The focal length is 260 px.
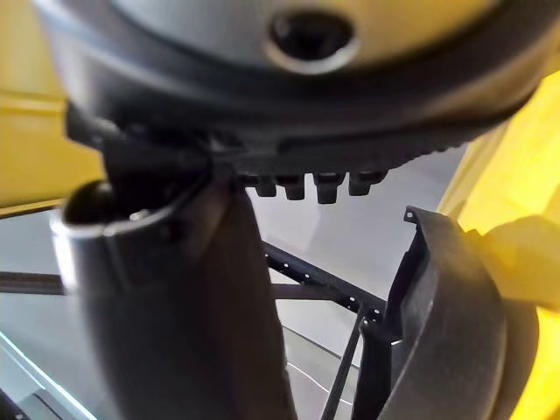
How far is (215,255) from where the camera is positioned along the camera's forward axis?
63 mm

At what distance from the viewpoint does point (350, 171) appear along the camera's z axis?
7.4 centimetres

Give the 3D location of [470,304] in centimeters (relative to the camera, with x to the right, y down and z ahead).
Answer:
(7.1, 3.4, 10.2)

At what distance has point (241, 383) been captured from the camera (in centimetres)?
6.9

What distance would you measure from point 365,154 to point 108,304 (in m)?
0.07

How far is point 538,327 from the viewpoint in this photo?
0.09 metres

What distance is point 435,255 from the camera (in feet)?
0.41

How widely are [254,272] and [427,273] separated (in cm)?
10.4

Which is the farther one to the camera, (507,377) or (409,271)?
(409,271)

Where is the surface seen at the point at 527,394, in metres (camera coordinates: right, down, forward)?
(0.077, 0.057, 0.082)

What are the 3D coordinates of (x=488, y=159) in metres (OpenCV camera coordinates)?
(0.160, -0.043, 0.208)

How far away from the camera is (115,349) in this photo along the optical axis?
6.4cm

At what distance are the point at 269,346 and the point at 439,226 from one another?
0.12m

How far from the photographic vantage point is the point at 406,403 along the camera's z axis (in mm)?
88

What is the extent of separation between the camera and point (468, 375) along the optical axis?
85mm

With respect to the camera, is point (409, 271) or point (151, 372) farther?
point (409, 271)

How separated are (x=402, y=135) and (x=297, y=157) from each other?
2.4cm

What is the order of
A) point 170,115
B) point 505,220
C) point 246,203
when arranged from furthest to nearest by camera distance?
1. point 505,220
2. point 246,203
3. point 170,115

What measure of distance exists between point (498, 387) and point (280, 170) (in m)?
0.10

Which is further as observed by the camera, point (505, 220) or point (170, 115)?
point (505, 220)

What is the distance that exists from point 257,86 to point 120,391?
0.268 ft

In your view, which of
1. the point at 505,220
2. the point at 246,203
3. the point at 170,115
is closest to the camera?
the point at 170,115

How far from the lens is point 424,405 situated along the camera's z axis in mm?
86
